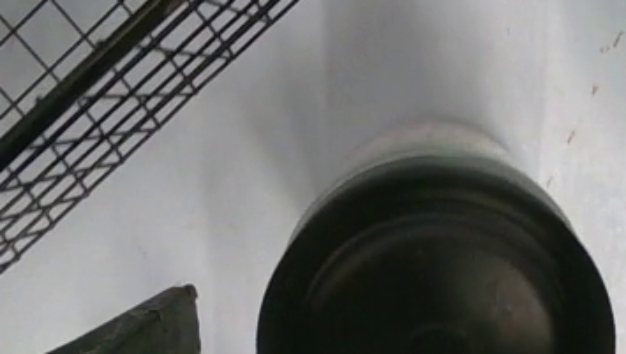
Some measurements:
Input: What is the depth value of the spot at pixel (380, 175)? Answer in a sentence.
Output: The spot at pixel (380, 175) lies at roughly 13.0 cm from the camera.
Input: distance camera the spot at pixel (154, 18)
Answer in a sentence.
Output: Looking through the camera, the spot at pixel (154, 18) is about 11.8 cm away.
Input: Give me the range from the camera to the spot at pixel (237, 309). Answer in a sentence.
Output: The spot at pixel (237, 309) appears at a camera distance of 24.6 cm.
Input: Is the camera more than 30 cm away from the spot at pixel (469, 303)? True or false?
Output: False.
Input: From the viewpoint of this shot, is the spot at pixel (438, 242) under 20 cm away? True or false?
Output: True.
